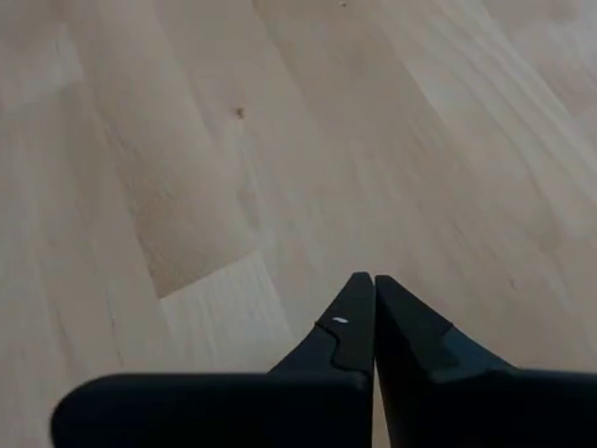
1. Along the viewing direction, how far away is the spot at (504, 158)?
14.4 centimetres
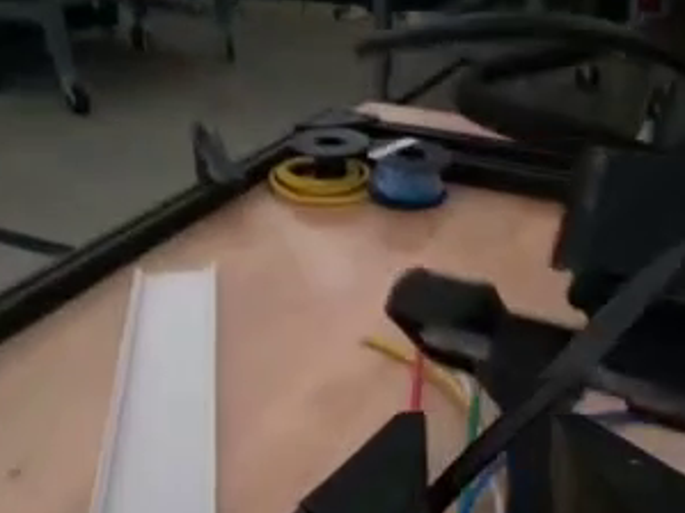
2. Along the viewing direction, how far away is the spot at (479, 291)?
23.7 centimetres
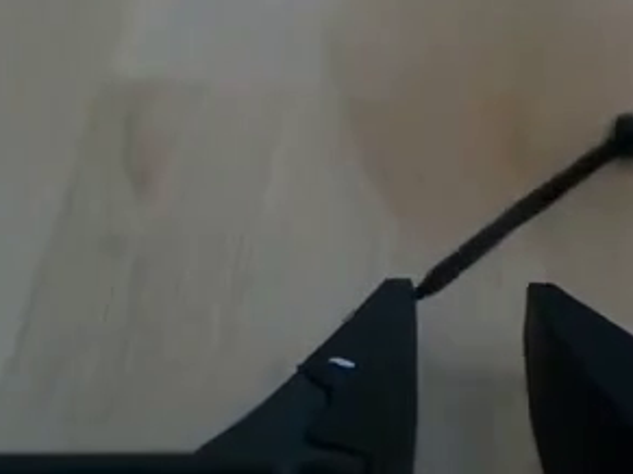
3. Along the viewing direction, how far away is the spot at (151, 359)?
11.5 centimetres
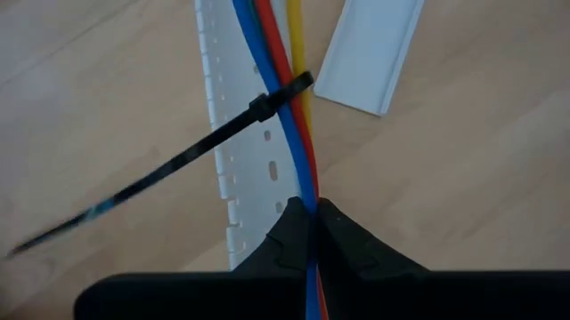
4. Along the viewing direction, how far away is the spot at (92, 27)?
21.2 centimetres
